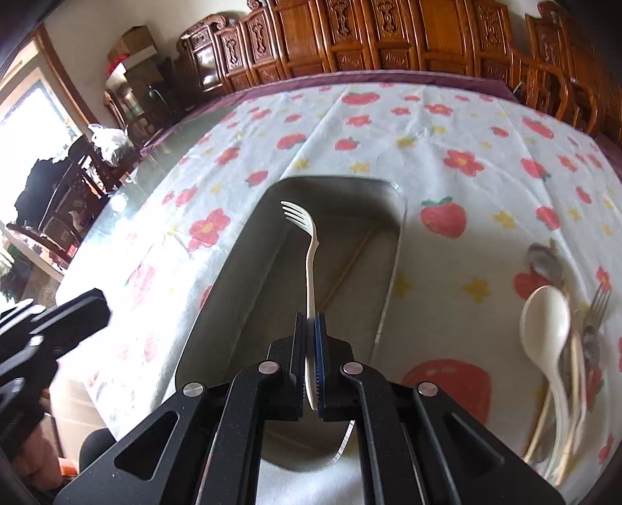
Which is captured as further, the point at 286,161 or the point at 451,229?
the point at 286,161

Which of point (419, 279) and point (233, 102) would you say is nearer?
point (419, 279)

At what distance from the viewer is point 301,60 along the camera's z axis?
0.93 meters

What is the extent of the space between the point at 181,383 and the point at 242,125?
52.0 centimetres

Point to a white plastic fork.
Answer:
(309, 249)

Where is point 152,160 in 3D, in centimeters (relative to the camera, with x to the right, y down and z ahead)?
(-49.7, -32.2, 58.9)

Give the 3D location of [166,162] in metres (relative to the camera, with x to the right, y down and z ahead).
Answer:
(-0.380, -0.266, 0.515)

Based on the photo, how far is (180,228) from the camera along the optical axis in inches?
12.41

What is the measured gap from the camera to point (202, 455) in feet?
0.16

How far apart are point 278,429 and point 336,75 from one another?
120.9 centimetres

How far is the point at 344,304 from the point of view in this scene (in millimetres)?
190

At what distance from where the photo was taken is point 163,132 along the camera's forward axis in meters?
1.17

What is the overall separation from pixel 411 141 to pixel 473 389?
0.991ft

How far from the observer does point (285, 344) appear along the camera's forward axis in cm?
9.6

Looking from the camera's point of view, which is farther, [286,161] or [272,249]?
[286,161]

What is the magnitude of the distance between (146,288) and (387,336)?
0.989ft

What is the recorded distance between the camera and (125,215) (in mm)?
437

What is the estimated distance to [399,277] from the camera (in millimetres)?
189
